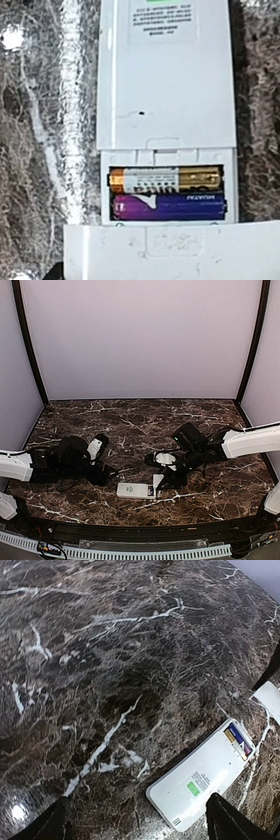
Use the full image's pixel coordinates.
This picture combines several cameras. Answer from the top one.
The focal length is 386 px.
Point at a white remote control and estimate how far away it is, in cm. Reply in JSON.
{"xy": [162, 52], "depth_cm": 15.2}
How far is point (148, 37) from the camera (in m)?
0.155
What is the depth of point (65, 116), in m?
0.169
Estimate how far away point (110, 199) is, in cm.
14.3
